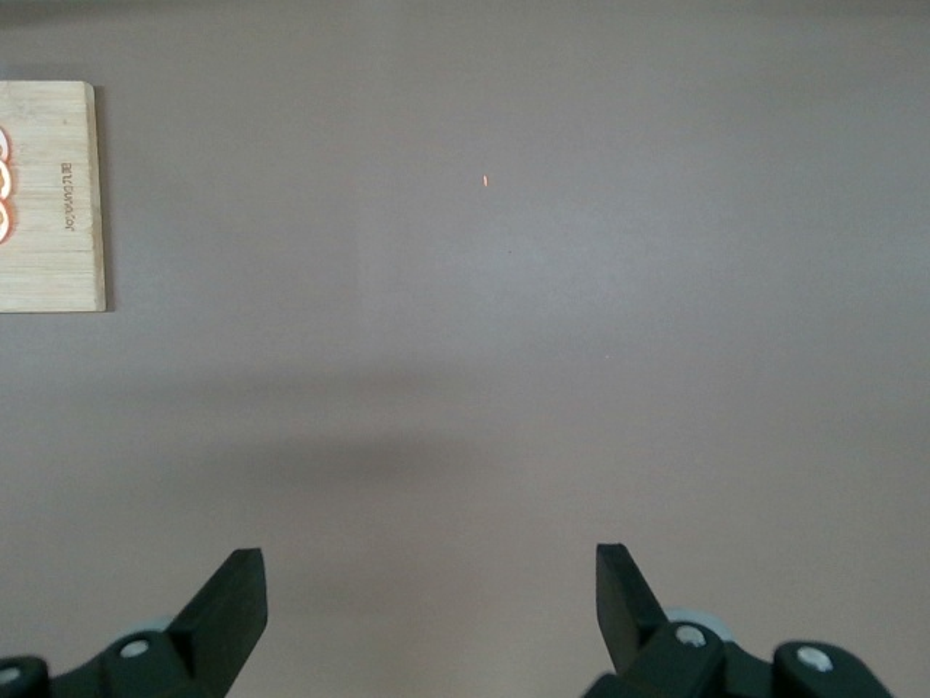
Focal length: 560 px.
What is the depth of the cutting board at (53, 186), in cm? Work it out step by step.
Physical size ≈ 23.7 cm
Edges: (53, 82), (53, 311)
Apparent size = 311 - 82 = 229 px
Depth = focal length · physical size / apparent size = 560 · 23.7 / 229 = 58.0 cm
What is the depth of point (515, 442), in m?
0.62
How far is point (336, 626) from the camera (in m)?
0.63
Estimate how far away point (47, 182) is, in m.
0.58
